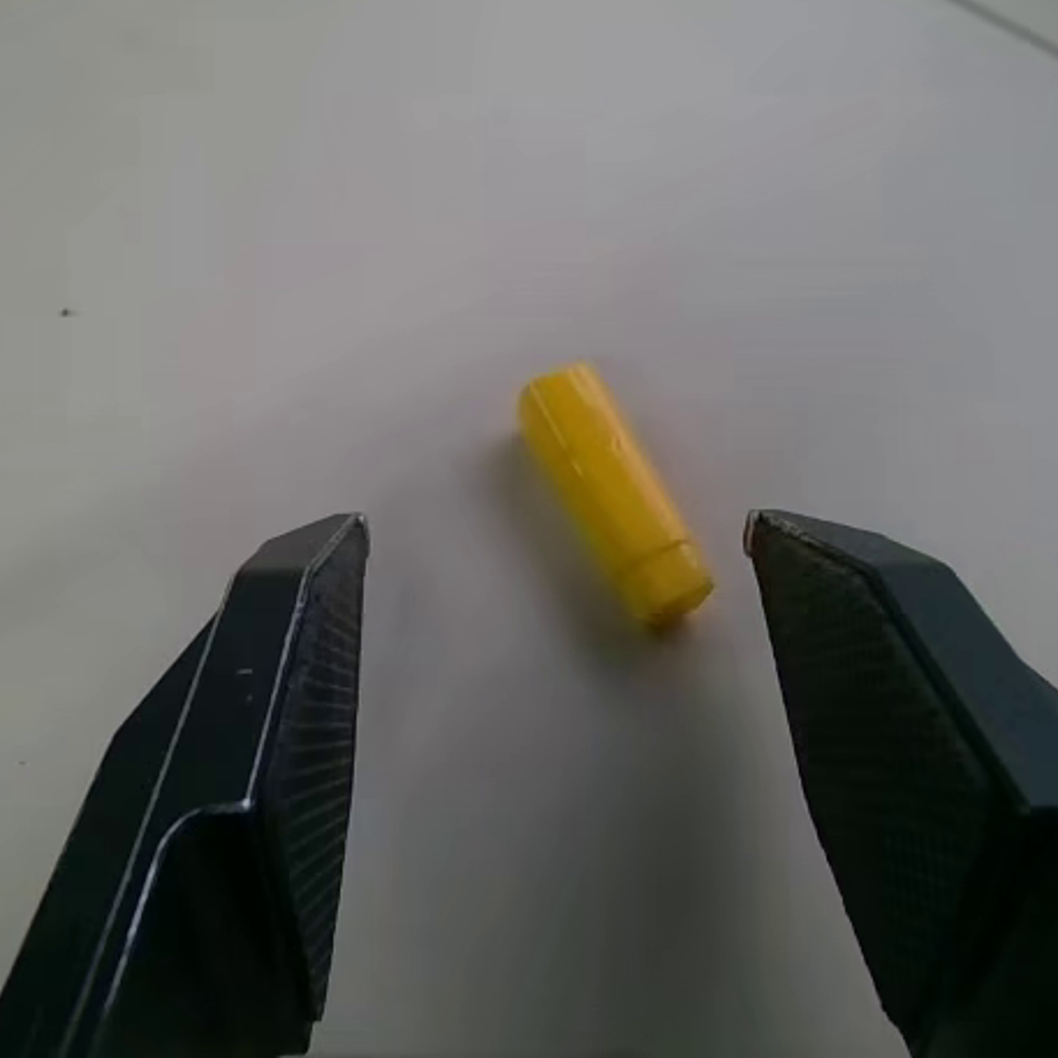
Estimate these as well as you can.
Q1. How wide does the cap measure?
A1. 12 mm

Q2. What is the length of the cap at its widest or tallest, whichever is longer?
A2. 36 mm

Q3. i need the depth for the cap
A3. 113 mm

